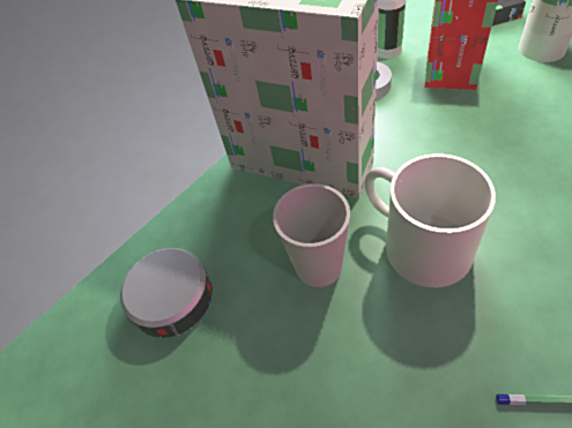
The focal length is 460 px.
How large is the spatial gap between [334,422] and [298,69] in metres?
0.303

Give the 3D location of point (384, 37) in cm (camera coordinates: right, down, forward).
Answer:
(13.8, -24.9, 63.5)

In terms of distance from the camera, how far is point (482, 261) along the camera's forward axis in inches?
17.89

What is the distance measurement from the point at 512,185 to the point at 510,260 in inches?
3.83

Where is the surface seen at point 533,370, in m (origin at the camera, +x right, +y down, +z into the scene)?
(0.207, 0.132, 0.390)

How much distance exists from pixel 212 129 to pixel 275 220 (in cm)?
144.9

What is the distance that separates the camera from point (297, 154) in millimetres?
498

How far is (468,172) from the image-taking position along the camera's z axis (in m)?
0.413

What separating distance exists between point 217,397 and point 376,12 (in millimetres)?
363

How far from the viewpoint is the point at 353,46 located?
0.362 meters

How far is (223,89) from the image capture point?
0.461 metres

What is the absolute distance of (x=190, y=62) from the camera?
2069 millimetres

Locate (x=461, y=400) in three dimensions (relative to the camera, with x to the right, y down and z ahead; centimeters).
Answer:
(14.5, 15.4, 38.4)

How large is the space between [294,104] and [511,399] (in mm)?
315

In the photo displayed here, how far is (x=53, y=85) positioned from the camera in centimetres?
209.8

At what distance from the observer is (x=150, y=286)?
0.445 metres

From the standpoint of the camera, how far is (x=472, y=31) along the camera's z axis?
53.5 cm
